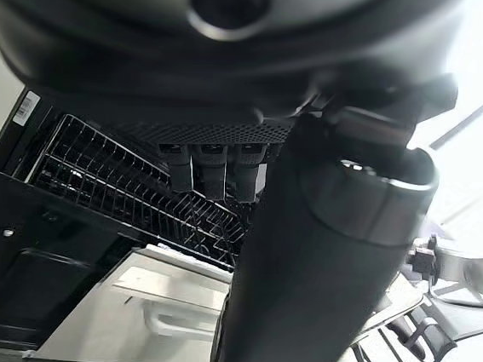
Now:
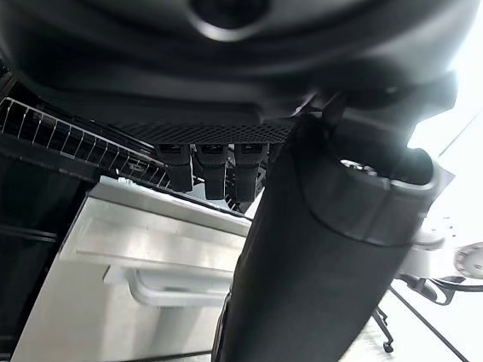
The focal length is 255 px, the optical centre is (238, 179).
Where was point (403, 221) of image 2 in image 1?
on the gripper
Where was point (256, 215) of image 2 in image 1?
on the gripper
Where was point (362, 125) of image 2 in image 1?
on the gripper
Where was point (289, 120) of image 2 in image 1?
on the gripper
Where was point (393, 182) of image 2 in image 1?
on the gripper
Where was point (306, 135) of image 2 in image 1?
on the gripper
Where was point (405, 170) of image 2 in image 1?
on the gripper
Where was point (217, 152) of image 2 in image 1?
on the gripper
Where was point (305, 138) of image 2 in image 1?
on the gripper
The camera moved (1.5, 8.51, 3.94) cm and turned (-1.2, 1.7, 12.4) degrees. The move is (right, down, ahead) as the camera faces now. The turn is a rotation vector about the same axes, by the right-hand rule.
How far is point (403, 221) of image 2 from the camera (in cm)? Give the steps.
Same point in image 1: it moves with the camera, so can't triangulate
Depth by eye: about 5.8 cm
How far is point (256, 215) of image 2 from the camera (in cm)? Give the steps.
Same point in image 1: it moves with the camera, so can't triangulate
Depth by eye: about 7.9 cm
